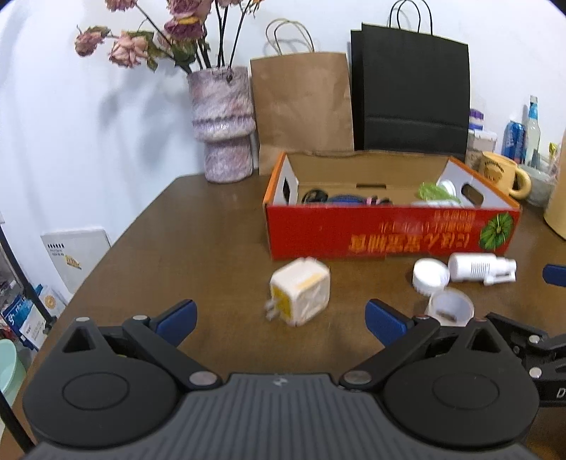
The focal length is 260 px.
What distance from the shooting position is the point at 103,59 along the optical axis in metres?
0.467

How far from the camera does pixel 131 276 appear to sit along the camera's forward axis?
0.949 feet

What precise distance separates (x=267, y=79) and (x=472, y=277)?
51.5 cm

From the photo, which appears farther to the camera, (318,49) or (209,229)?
(318,49)

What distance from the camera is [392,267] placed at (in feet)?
0.905

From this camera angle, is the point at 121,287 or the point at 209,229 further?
the point at 209,229

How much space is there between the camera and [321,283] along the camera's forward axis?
216 mm

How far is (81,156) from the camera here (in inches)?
24.13

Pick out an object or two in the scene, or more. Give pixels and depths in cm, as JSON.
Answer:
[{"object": "brown paper bag", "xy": [301, 106], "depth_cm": 49.8}, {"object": "red cardboard box", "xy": [389, 233], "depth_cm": 26.8}, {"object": "white plug adapter", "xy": [301, 295], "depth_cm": 20.3}, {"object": "brown table", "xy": [198, 225], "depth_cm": 38.8}, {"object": "black paper bag", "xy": [413, 88], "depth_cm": 42.0}]

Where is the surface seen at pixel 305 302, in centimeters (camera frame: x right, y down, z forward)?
(1.9, 5.4, 21.0)

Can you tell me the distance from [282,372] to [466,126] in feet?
1.941

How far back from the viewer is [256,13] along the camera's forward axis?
1.428 feet

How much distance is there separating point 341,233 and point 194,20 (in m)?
0.396

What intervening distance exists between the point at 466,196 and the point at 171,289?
0.456 m

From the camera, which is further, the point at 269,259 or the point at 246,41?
the point at 246,41

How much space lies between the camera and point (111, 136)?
1.929 ft

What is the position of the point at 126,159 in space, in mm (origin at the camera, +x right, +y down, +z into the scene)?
(-437, -216, 626)

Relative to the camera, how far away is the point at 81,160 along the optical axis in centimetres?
61.9
